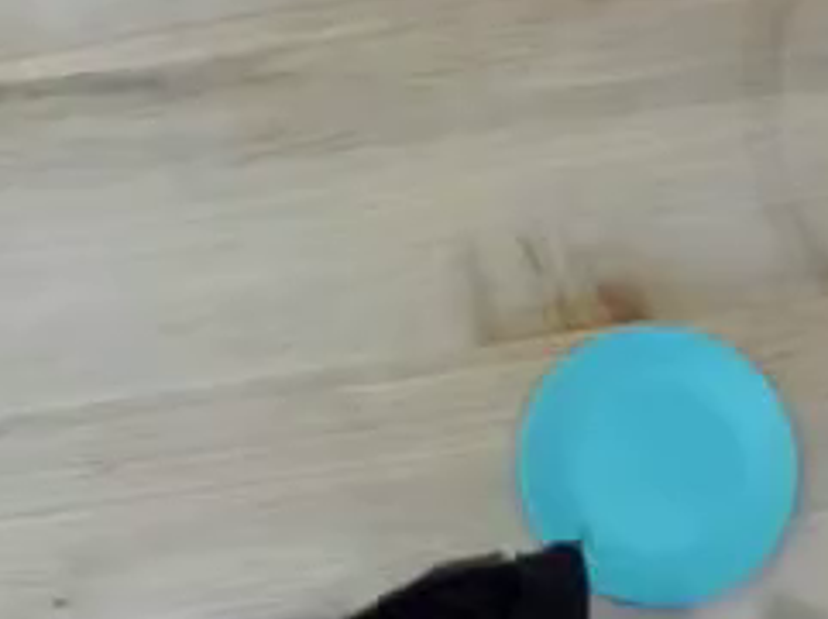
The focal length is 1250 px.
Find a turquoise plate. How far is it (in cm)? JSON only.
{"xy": [661, 469], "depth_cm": 51.2}
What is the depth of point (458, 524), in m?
0.50
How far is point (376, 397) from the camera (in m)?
0.51
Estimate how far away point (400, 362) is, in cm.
51.0
